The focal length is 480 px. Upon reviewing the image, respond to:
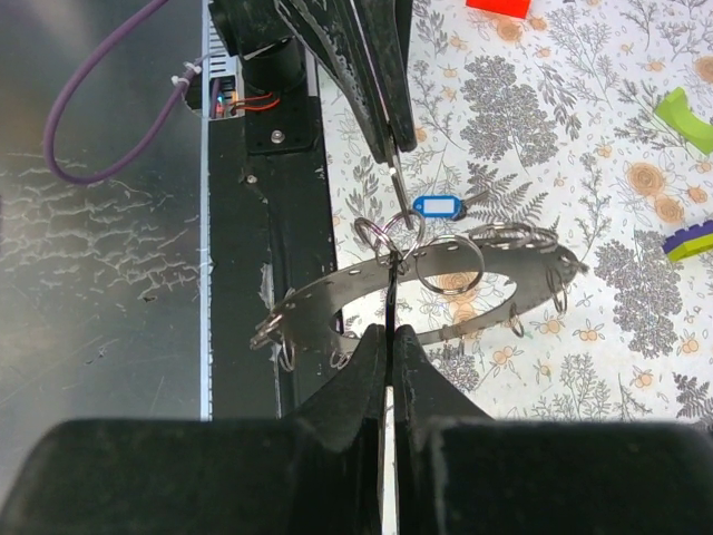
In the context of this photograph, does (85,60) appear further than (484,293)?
Yes

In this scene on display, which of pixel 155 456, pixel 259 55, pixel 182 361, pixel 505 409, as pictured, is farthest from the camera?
pixel 259 55

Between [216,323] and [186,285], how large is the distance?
1.99 inches

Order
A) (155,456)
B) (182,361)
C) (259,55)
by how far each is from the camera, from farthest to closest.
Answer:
(259,55) → (182,361) → (155,456)

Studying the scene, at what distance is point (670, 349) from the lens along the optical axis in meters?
0.43

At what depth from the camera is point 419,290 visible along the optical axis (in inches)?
18.24

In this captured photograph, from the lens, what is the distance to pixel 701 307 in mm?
440

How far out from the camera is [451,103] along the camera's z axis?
536 mm

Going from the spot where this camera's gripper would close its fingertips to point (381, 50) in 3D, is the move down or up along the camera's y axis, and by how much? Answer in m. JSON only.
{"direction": "up", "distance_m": 0.084}

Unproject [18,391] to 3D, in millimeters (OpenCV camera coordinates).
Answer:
(-302, 112, 451)

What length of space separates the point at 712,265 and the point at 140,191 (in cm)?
58.7

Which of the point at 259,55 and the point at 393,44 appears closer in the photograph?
the point at 393,44

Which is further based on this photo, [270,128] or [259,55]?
[270,128]

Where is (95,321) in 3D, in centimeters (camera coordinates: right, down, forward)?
(-24.4, 5.1, 46.9)

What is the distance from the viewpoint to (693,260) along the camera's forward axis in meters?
0.46

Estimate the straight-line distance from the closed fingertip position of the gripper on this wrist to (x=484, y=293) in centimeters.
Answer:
32.9

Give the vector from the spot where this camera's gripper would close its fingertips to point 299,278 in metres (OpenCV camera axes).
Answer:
(-0.065, -0.010, 0.324)

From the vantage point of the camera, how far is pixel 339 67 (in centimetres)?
14.7

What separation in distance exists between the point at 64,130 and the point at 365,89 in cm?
52.1

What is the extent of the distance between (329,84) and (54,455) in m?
0.57

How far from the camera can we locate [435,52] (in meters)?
0.56

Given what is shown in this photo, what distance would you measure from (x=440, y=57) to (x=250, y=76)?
21.9 centimetres

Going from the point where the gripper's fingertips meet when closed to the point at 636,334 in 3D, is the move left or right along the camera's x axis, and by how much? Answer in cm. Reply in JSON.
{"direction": "right", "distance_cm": 25.5}

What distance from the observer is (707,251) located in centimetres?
45.9

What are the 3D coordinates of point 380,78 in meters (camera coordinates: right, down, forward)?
(0.007, -0.057, 0.146)

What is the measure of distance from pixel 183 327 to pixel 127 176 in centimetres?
18.0

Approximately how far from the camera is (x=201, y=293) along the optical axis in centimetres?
47.3
